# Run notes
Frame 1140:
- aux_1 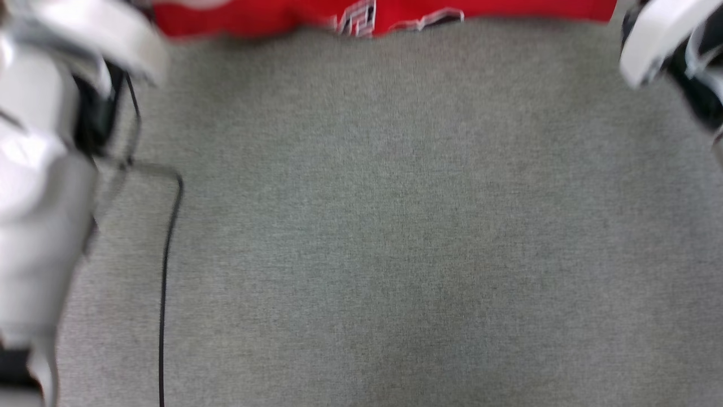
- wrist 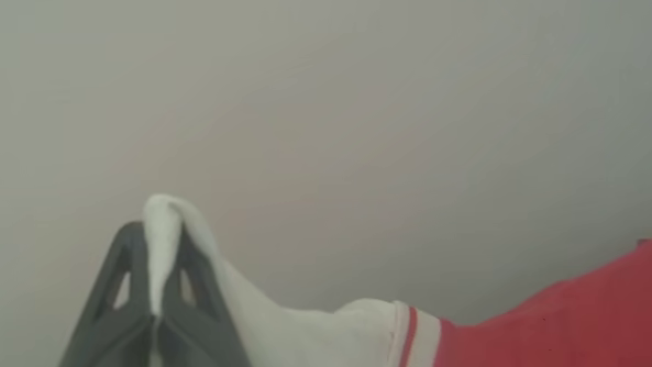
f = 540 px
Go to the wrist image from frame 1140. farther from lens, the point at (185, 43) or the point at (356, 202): The point at (356, 202).
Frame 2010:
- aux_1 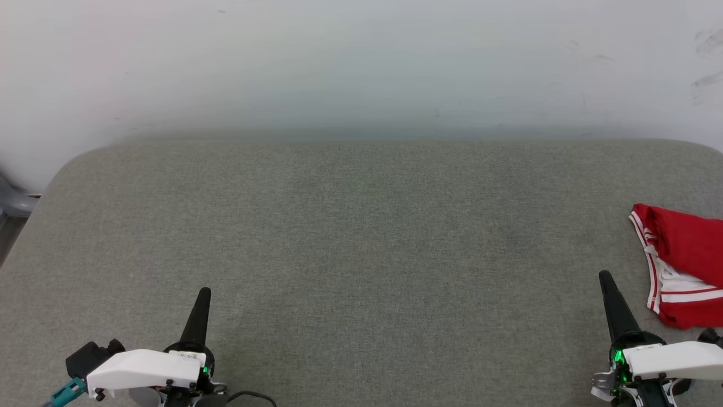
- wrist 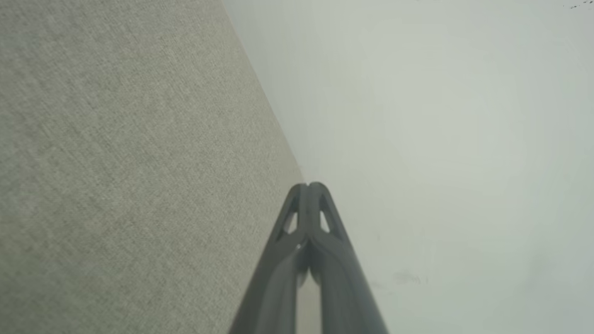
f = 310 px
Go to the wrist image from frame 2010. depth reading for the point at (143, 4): 0.23 metres.
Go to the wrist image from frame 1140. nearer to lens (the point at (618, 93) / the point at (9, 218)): The point at (9, 218).
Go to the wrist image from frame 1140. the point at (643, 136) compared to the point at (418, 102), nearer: The point at (418, 102).
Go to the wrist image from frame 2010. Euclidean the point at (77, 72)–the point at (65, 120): 0.03 metres.
